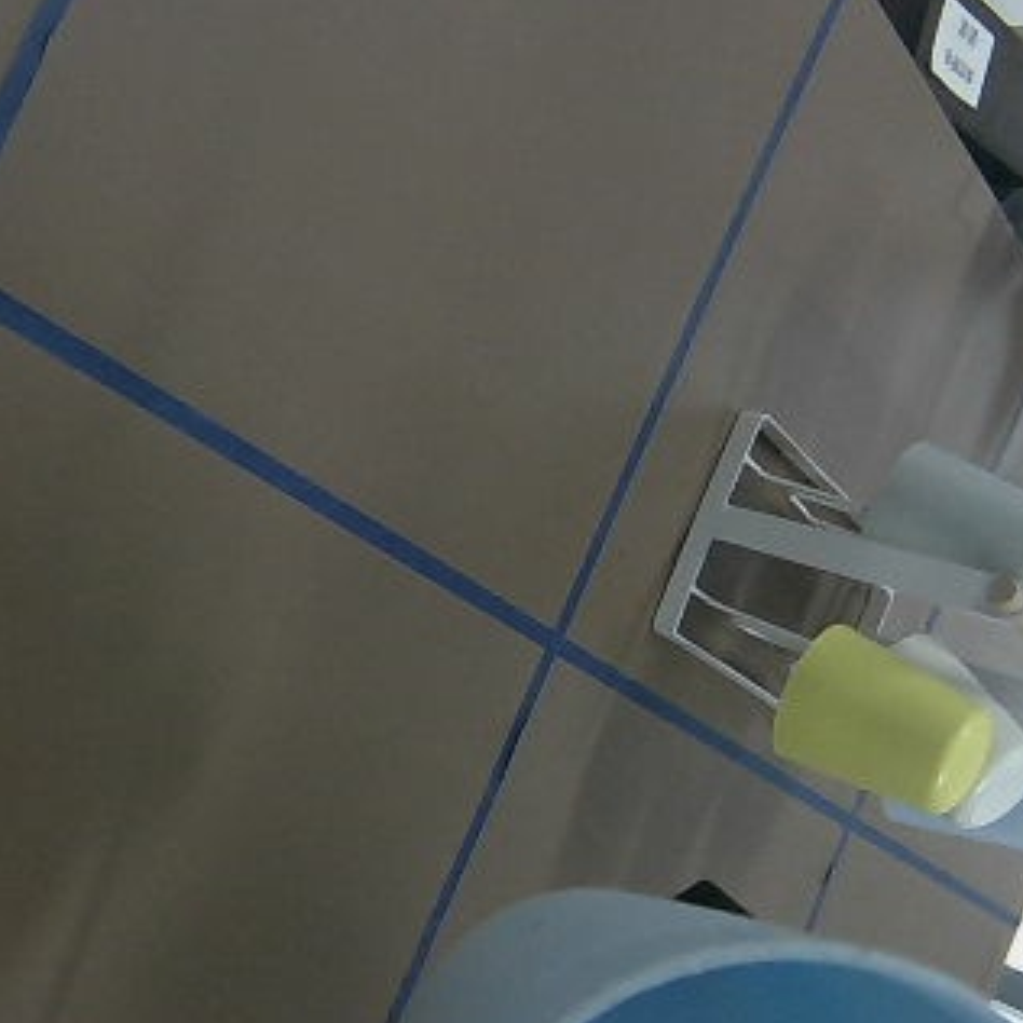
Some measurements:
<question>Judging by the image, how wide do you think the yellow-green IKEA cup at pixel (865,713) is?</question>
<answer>Around 6.3 centimetres across.</answer>
